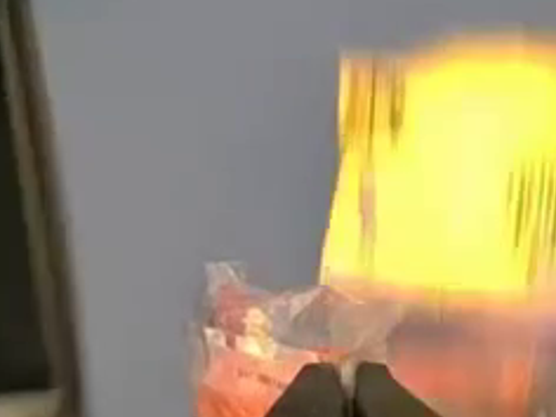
the surface at <111, 81> or the surface at <420, 415> farther away: the surface at <111, 81>
the surface at <394, 154> z-depth: 22.7 centimeters
the surface at <15, 121> depth from viewpoint: 29.9 centimeters
lens-to-surface at <474, 27> distance: 23.1 centimeters
estimated depth of the surface at <354, 48>: 24.5 centimeters
straight-line distance the surface at <111, 81> to the surface at <420, 415>: 22.1 centimeters
